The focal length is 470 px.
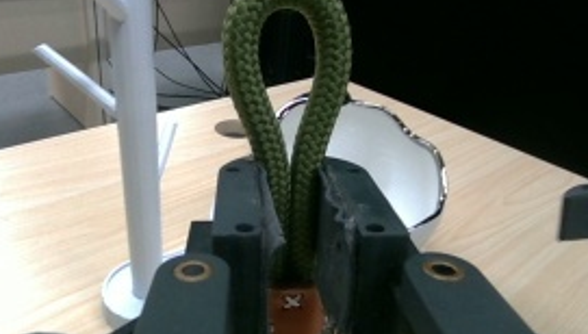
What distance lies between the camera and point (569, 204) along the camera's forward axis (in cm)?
20.8

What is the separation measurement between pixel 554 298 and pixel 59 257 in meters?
0.362

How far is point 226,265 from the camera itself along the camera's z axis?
7.1cm

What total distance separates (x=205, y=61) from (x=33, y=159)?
1664mm

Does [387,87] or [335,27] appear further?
[387,87]

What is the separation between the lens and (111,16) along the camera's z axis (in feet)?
0.650

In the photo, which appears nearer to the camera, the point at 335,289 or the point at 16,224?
the point at 335,289

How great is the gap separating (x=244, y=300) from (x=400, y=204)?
30.3cm

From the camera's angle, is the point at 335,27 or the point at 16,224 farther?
the point at 16,224

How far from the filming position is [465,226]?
428mm

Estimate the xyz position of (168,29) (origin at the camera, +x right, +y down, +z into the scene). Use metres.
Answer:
(-0.474, -0.518, 1.727)

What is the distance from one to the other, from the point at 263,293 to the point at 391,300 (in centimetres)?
2.1

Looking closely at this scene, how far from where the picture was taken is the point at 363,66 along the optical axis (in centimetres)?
134.5

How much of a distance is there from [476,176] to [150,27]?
399 millimetres

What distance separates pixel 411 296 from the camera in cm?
6.9

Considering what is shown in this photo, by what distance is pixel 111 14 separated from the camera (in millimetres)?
197

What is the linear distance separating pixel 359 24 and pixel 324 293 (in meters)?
1.309

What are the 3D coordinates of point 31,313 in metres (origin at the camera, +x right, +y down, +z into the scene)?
(-0.165, 0.092, 0.282)

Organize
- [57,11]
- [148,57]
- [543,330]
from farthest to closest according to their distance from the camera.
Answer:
[57,11]
[543,330]
[148,57]

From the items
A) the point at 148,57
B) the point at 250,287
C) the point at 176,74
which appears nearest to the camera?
the point at 250,287

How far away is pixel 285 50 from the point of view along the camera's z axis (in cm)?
144.3

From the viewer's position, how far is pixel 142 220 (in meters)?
0.260

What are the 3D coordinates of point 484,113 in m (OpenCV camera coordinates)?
(0.435, -0.123, 1.122)
